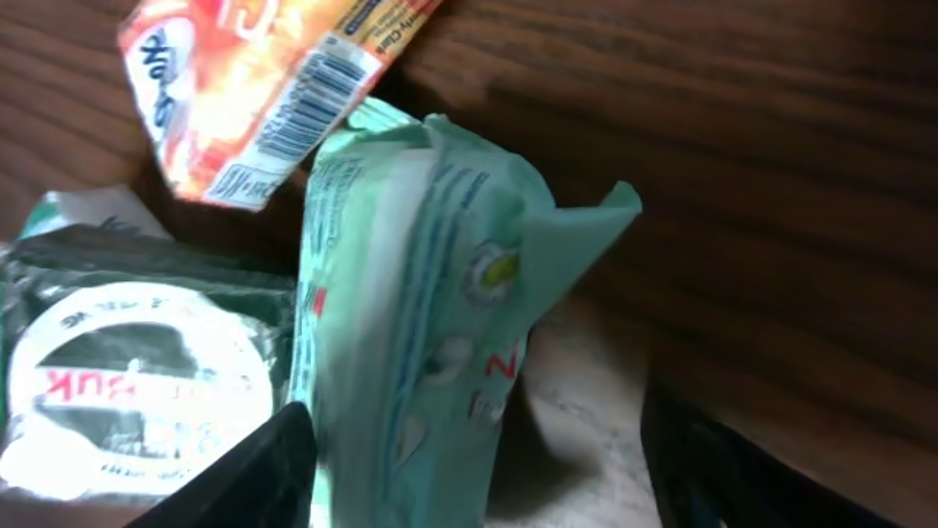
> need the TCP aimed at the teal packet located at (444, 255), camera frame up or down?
Up, in its own frame.
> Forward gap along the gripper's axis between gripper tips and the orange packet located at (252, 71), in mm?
Looks like 23 mm.
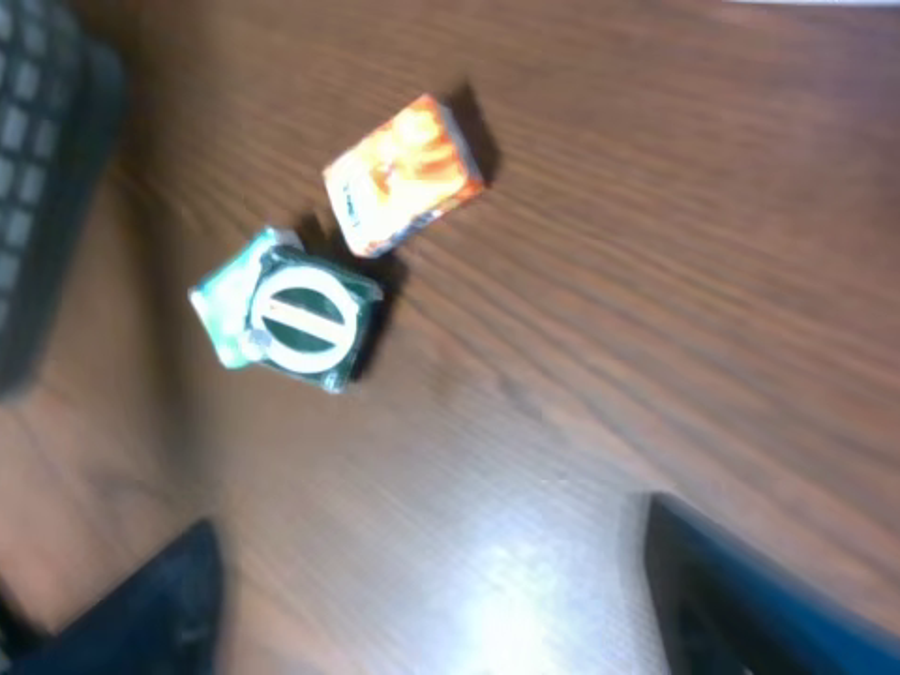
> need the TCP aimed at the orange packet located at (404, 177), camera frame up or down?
Up, in its own frame.
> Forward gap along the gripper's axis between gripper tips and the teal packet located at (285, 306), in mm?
Looks like 225 mm.
